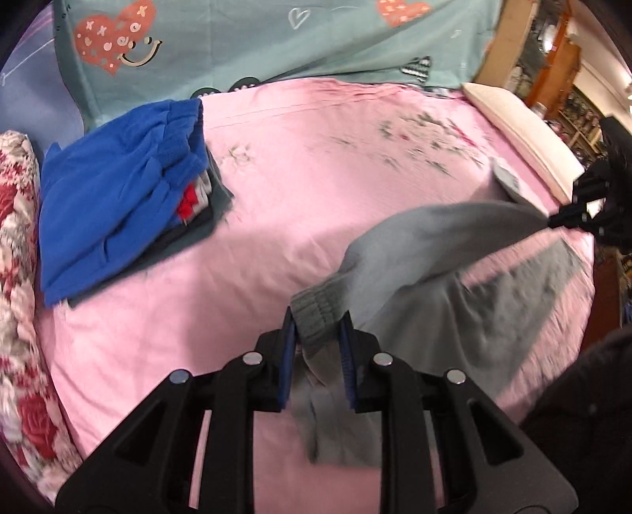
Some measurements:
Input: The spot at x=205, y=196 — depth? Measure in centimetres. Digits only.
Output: 21.7
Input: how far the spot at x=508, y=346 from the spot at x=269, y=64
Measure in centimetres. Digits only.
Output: 61.1
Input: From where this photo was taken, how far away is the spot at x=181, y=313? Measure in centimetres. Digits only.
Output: 21.2
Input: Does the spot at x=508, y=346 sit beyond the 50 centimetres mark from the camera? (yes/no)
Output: no
